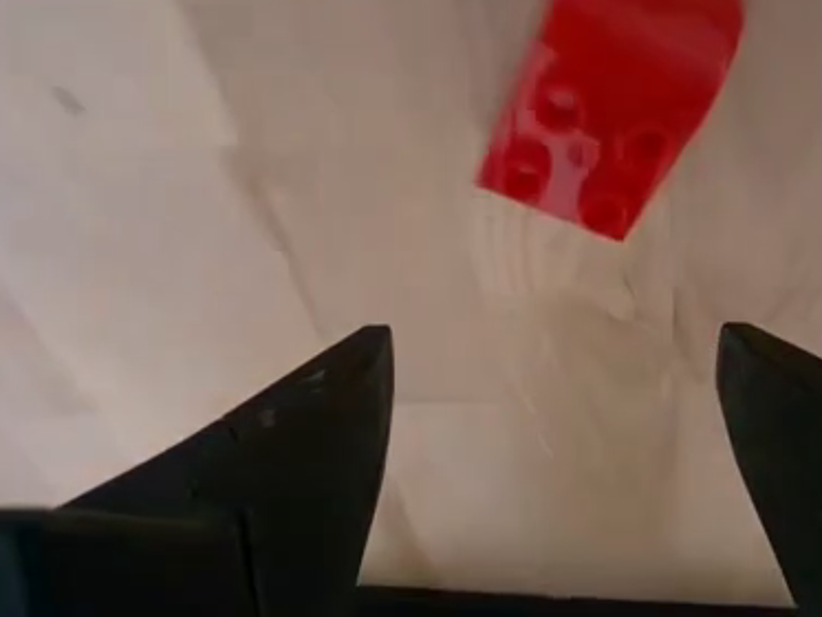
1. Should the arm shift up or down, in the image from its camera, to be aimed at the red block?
up
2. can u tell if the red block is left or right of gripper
right
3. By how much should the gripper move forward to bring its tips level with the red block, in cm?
2.5 cm
